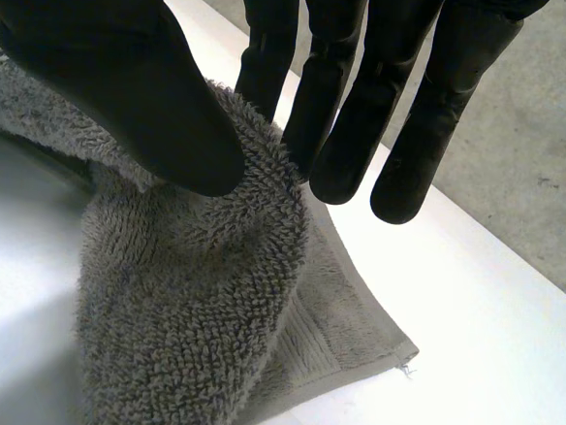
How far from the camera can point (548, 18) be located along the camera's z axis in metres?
0.52

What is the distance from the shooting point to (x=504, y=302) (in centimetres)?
45.2

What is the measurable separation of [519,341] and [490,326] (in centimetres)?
4.3

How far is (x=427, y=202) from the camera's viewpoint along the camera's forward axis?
55.4 centimetres

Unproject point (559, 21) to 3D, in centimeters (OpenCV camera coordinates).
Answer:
(37.1, -25.5, 51.2)

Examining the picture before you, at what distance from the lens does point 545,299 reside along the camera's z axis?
0.52 metres

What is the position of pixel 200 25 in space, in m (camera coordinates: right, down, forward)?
(-0.144, -0.324, 0.659)

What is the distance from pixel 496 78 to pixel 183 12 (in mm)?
526

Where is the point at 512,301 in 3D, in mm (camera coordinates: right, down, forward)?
(279, 108, 465)

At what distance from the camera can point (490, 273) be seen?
490 millimetres

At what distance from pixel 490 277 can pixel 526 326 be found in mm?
69

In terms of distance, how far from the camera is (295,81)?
66.8cm

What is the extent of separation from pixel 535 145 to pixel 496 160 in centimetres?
5.4

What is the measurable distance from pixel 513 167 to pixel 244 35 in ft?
1.70

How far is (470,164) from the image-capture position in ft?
1.99

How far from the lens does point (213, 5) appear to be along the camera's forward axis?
74.9 centimetres

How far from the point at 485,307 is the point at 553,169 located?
0.903 ft

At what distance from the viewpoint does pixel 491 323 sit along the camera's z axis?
0.41m
